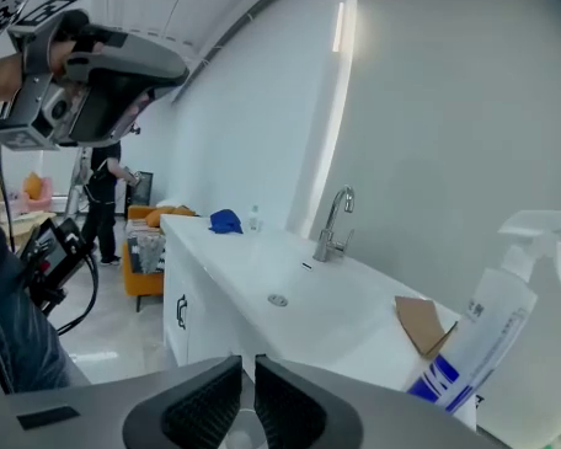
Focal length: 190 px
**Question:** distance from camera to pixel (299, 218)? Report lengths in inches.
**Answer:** 37.2 in

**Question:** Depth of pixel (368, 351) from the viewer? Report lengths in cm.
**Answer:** 24.9 cm

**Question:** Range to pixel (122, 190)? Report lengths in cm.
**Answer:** 302.4 cm

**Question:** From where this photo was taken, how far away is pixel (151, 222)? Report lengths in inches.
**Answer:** 72.2 in

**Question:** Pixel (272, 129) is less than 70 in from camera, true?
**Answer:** Yes

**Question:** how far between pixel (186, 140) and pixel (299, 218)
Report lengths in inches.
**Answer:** 91.1 in

